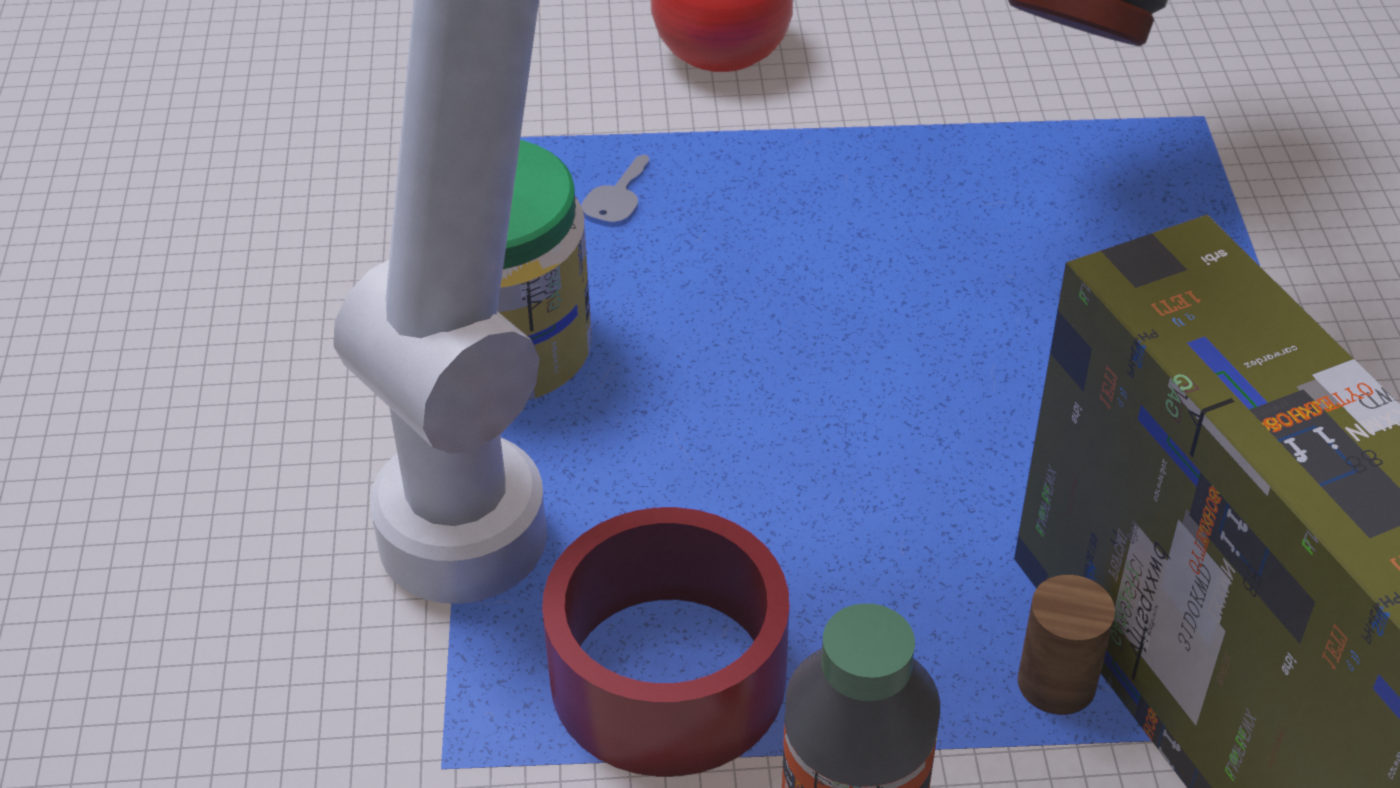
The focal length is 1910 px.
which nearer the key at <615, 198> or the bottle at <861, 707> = bottle
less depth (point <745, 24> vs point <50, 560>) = point <50, 560>
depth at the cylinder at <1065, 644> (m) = 0.706
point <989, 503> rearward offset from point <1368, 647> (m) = 0.235
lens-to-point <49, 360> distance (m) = 0.877
